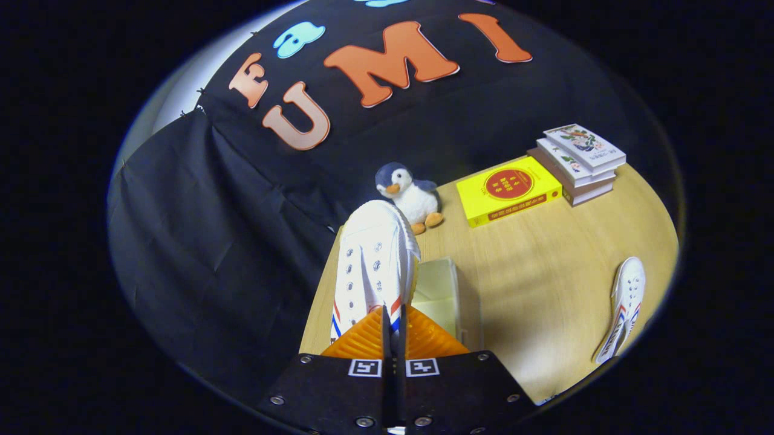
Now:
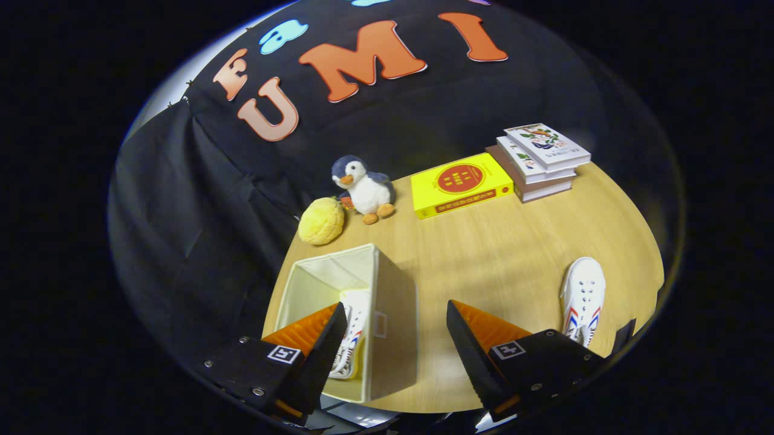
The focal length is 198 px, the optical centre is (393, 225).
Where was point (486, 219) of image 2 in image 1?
[539, 224]
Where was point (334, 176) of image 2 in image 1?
[378, 185]
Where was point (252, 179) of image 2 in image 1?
[282, 190]
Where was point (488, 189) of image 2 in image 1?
[539, 194]
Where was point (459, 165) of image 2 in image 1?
[505, 169]
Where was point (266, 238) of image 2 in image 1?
[300, 250]
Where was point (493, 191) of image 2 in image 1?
[544, 195]
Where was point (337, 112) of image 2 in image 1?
[370, 118]
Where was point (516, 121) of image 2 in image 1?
[550, 122]
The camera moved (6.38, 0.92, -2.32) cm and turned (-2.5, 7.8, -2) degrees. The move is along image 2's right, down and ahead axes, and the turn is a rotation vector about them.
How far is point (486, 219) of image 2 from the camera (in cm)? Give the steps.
In image 1: (539, 224)
Lens distortion: too large to triangulate
Depth by eye ≈ 42.9 cm
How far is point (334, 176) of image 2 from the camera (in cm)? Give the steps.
In image 1: (378, 185)
Lens distortion: too large to triangulate
Depth by eye ≈ 52.8 cm
